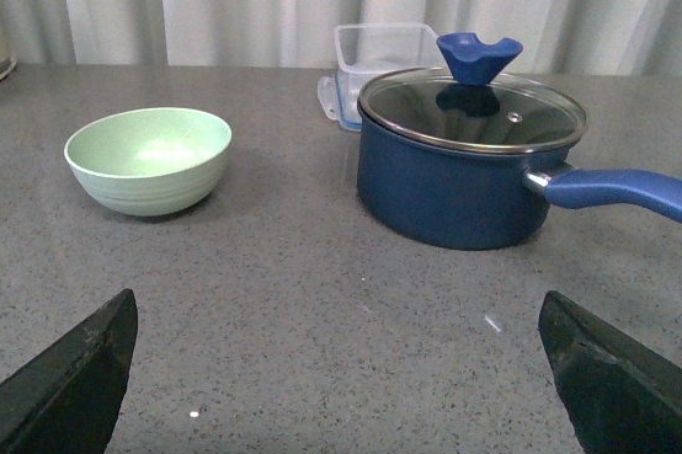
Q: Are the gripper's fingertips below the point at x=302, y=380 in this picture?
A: no
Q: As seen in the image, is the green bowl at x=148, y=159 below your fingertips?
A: no
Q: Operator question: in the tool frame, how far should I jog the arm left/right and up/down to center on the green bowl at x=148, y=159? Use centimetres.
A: 14 cm to the left; 13 cm down
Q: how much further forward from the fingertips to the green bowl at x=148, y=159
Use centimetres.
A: 34 cm
